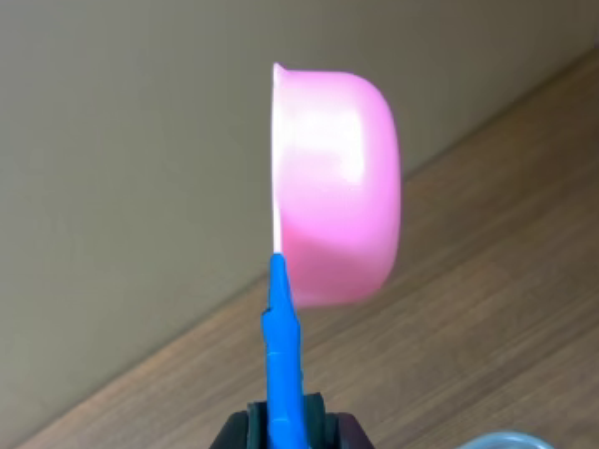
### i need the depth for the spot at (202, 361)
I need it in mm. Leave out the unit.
554

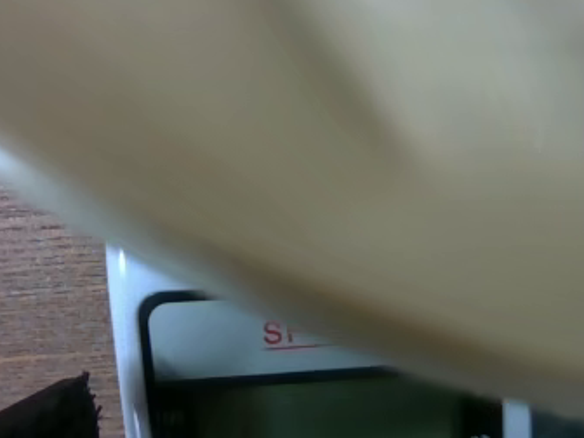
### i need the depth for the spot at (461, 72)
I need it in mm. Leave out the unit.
90

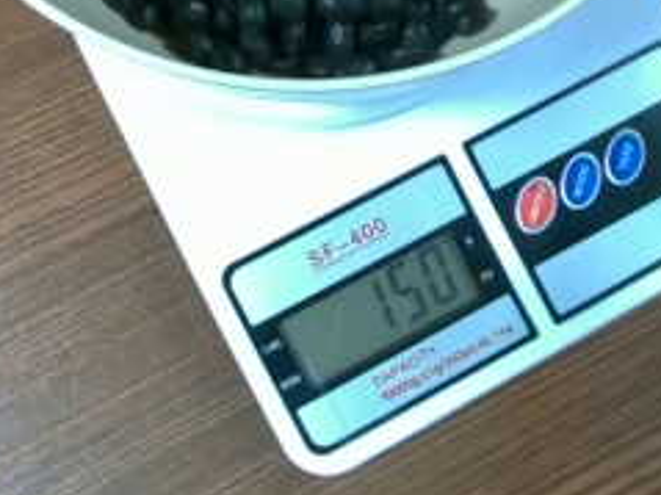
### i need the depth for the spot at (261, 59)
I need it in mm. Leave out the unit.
214

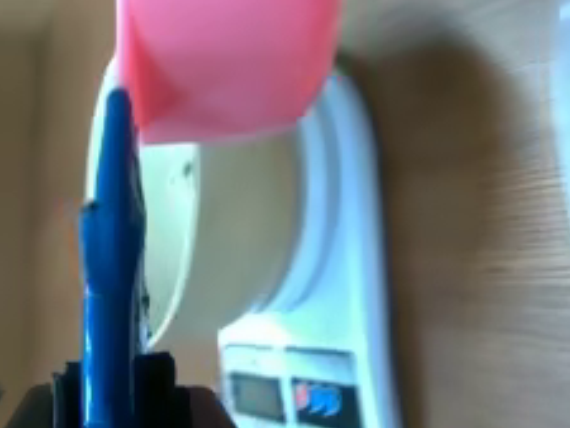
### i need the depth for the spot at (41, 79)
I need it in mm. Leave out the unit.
1111

